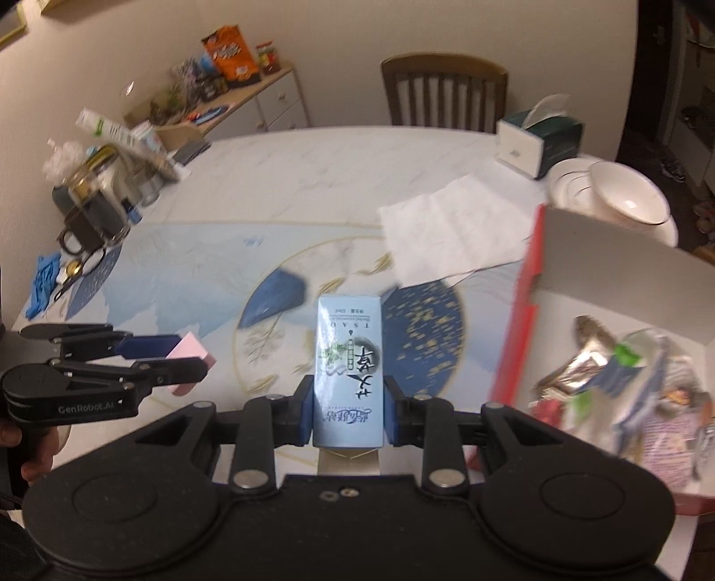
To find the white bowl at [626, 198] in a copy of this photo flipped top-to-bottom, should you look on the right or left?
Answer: right
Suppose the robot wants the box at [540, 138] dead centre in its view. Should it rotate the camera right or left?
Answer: right
